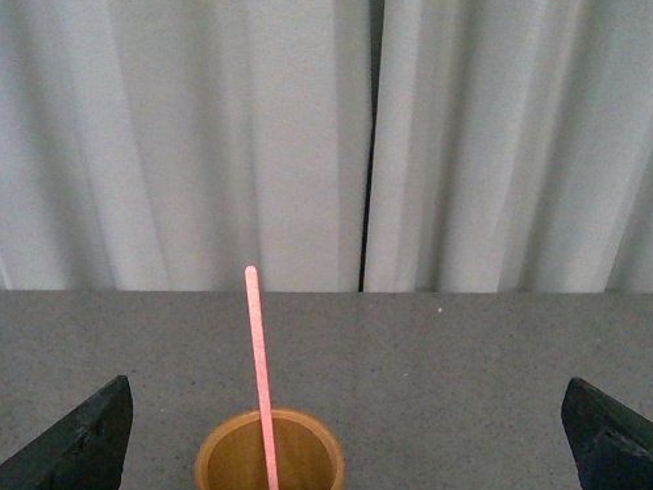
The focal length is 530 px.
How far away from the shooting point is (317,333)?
59.1cm

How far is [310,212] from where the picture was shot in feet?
2.033

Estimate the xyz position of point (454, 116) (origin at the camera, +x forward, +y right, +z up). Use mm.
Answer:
(606, 143, 143)

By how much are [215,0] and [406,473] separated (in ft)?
1.580

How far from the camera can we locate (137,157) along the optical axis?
58.4 cm

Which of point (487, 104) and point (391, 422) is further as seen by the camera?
point (487, 104)

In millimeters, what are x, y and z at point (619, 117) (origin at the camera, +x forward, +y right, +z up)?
(589, 315, 136)

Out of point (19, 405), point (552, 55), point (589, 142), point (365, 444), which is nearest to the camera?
point (365, 444)

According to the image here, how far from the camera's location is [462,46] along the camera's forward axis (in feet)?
1.874

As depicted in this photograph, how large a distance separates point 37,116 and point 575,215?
64.4 cm

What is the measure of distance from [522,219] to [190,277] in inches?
16.66

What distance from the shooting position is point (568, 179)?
0.643 m

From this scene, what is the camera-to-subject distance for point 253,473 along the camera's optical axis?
1.031 ft

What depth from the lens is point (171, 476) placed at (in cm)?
41.3

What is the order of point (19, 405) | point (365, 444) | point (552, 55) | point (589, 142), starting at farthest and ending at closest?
point (589, 142) → point (552, 55) → point (19, 405) → point (365, 444)

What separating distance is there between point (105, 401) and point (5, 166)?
0.619 meters

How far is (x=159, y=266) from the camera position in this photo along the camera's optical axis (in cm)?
65.9

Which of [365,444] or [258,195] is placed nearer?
[365,444]

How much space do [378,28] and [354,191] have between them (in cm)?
17.5

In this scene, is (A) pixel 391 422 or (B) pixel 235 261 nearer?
(A) pixel 391 422

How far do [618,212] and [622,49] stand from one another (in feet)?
0.593

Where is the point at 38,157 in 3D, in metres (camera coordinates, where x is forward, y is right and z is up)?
(0.597, -0.336, 0.103)

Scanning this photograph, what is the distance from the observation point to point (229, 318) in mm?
615
